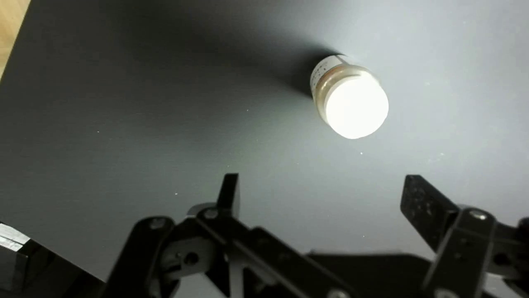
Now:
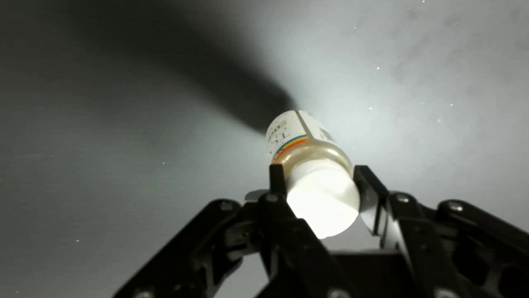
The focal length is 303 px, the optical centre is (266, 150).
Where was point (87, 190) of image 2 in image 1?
[181, 144]
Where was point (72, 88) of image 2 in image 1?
[162, 45]
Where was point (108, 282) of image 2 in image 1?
hidden
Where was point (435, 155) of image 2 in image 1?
out of view
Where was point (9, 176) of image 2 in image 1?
[117, 137]
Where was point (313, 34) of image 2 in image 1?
out of view
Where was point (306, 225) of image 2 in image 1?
on the gripper
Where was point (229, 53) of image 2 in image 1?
out of view
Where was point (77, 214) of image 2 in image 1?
[174, 168]
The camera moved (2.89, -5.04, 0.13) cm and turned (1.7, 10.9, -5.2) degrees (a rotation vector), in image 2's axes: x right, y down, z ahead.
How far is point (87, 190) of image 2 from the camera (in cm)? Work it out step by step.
Same point in image 1: (181, 144)
Lens distortion: small
Corrected for the turn = (181, 144) rotated by (-1.7, -10.9, 5.2) degrees = (115, 142)
Parallax in y = 142 - 190 = -48 px
Pixels from centre = 142 - 150 = -8 px
Depth = (focal length * move down - pixels from centre * move ahead) / parallax = (303 * (-5.04) - (-8) * 0.13) / (-48) = (-1527.12 - (-1.04)) / (-48) = -1526.08 / (-48) = 31.8 cm
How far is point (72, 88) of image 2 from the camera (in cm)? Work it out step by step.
Same point in image 1: (162, 45)
Lens distortion: small
Corrected for the turn = (162, 45) rotated by (-1.7, -10.9, 5.2) degrees = (105, 34)
Parallax in y = 34 - 88 = -54 px
Pixels from centre = 34 - 150 = -116 px
Depth = (focal length * move down - pixels from centre * move ahead) / parallax = (303 * (-5.04) - (-116) * 0.13) / (-54) = (-1527.12 - (-15.08)) / (-54) = -1512.04 / (-54) = 28.0 cm
